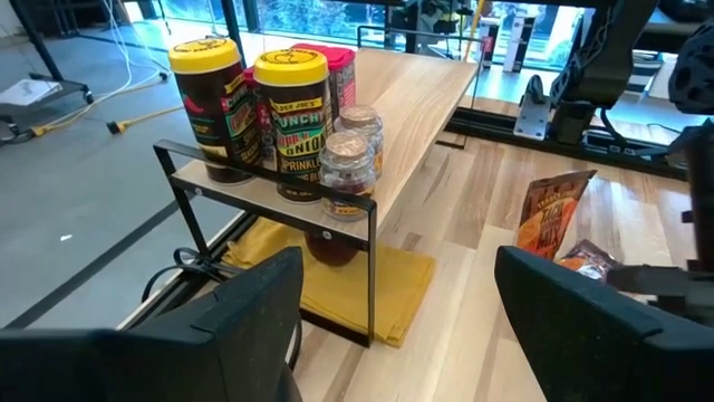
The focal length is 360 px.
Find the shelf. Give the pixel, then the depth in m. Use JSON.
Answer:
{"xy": [413, 101], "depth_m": 0.439}

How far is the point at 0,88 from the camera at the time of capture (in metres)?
2.583

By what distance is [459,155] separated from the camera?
2.004 feet

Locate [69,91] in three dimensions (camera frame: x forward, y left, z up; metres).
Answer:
(2.469, 2.012, 0.788)

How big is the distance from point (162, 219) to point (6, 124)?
5.131ft

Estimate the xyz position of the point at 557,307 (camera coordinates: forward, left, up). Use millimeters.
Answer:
(77, -42, -22)

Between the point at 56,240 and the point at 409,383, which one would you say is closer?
the point at 409,383

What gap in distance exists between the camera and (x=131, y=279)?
4.577 feet

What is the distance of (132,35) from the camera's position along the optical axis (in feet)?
11.542

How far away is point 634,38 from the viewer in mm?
481

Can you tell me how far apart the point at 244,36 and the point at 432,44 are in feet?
6.556

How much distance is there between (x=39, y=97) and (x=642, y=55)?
4.013m

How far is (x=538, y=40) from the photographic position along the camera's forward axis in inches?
113.73

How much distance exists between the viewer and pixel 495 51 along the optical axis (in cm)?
297.4

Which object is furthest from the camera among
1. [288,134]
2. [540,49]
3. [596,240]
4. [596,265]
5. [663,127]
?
[540,49]

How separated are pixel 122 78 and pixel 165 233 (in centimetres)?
205.8

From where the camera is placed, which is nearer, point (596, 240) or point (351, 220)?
point (351, 220)

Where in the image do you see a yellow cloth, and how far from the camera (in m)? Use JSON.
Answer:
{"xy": [389, 284], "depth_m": 0.402}

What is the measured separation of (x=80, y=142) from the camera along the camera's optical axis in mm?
2181
